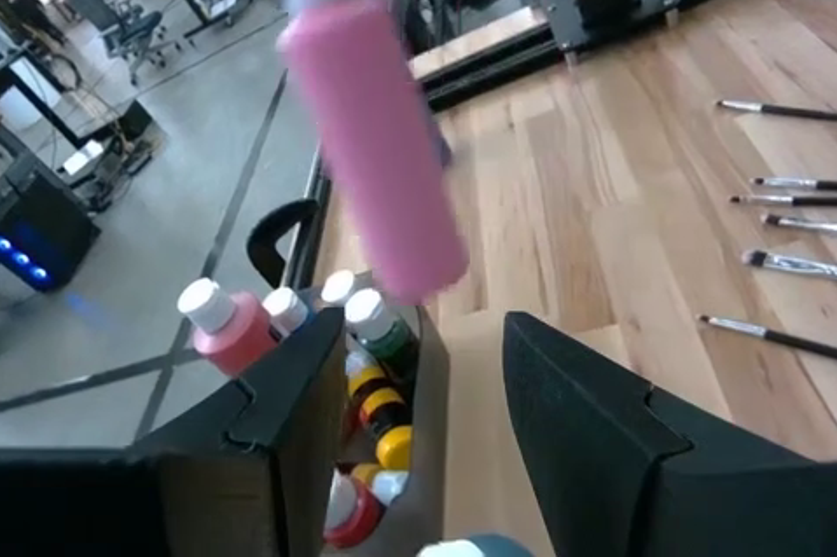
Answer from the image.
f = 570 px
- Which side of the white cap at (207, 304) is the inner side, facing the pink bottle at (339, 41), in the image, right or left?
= right
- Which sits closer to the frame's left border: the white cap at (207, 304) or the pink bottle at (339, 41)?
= the white cap
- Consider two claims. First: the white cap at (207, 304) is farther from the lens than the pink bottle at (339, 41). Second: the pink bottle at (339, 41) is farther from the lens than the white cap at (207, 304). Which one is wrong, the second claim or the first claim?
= the second claim
